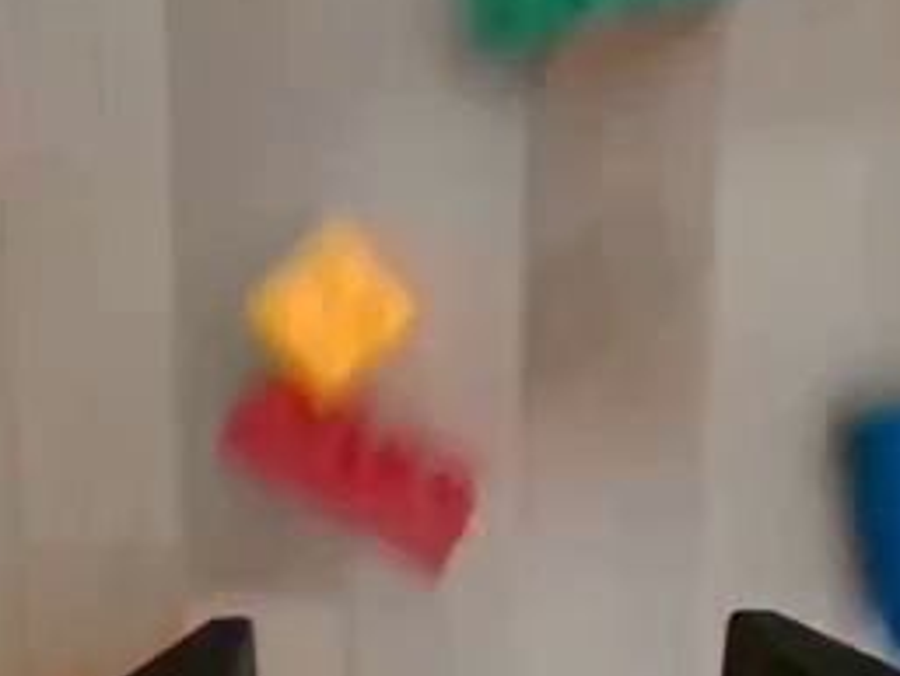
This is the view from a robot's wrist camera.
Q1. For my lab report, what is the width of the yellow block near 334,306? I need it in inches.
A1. 1.5

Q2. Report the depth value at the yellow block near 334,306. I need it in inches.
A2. 11.1

